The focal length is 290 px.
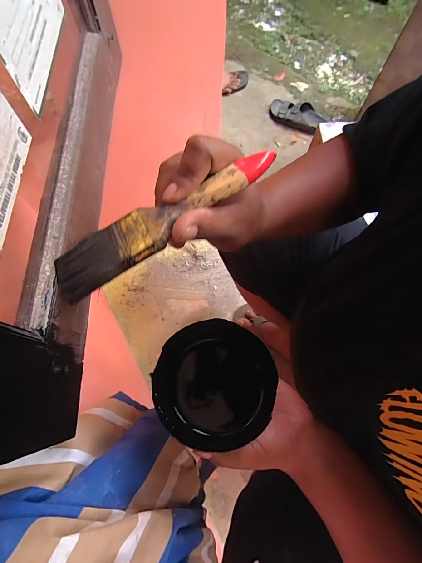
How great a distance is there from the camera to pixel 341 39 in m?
1.326

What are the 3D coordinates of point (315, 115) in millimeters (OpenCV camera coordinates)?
(400, -643, 1122)

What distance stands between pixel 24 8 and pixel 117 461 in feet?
1.134

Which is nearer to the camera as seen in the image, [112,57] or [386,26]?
[112,57]

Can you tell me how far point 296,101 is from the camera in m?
1.169

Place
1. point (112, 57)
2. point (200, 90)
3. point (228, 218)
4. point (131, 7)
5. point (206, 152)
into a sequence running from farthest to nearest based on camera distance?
point (200, 90), point (131, 7), point (112, 57), point (228, 218), point (206, 152)

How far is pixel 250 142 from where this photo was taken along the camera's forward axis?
1.160 m

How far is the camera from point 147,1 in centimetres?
38.8

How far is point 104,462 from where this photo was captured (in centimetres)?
24.6

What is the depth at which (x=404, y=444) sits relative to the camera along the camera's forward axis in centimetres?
22.2

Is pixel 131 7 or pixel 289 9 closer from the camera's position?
pixel 131 7

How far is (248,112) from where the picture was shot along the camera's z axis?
1197 millimetres

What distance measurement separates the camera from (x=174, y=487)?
0.275 m

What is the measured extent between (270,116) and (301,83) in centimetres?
23.9

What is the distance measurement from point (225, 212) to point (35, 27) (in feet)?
0.616

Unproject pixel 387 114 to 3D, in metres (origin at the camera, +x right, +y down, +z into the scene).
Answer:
(0.185, -0.176, 0.308)

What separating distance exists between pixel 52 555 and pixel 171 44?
605mm

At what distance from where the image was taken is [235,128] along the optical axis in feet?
3.848

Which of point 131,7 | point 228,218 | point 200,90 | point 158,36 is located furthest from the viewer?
point 200,90

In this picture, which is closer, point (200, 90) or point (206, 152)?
point (206, 152)

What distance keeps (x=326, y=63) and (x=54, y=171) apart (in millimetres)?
1545

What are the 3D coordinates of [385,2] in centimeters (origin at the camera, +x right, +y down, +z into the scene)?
(79.6, -128.1, 133.5)

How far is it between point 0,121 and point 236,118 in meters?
1.193
